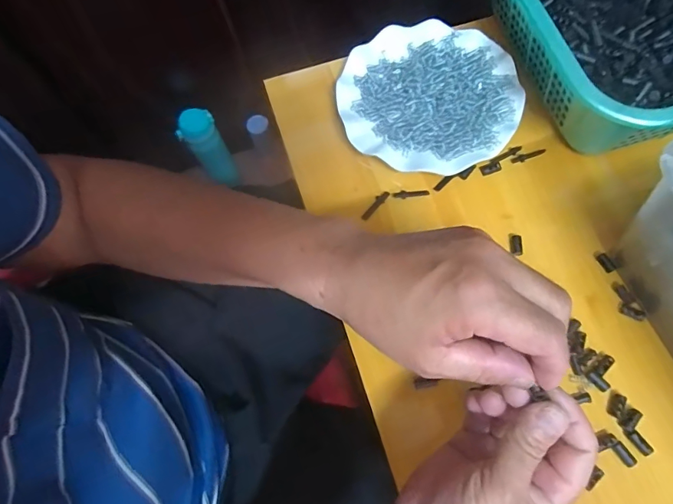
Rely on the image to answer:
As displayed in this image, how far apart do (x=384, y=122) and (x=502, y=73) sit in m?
0.135

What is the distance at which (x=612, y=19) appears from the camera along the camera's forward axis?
413mm

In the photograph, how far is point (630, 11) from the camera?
0.410 m

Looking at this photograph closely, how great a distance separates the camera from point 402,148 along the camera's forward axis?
440mm

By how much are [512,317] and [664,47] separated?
364 millimetres

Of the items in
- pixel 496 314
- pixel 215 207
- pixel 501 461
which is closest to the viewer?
pixel 496 314

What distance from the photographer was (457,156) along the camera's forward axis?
42.7 cm

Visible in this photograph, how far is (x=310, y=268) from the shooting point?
0.256m

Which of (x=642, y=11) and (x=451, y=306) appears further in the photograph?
(x=642, y=11)

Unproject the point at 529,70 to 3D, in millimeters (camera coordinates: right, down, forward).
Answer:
(200, -187, 452)

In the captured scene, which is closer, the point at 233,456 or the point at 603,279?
the point at 603,279

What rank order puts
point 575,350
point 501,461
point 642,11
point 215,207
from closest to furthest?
point 501,461
point 215,207
point 575,350
point 642,11

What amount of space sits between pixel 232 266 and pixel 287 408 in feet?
0.766

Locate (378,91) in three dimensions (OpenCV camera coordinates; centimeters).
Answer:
(4.4, -16.6, 46.4)

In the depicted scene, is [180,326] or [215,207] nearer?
[215,207]

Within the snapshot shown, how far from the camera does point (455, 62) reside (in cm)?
46.6

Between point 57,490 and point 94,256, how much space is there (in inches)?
5.98

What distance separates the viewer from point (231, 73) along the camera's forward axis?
0.882 meters

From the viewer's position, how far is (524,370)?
23.3 cm

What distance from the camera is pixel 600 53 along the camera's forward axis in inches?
15.54

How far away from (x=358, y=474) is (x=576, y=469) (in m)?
0.233

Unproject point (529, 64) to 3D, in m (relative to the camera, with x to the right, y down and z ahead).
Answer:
(0.198, -0.191, 0.447)

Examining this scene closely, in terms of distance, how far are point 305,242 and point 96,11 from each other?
66.1 cm
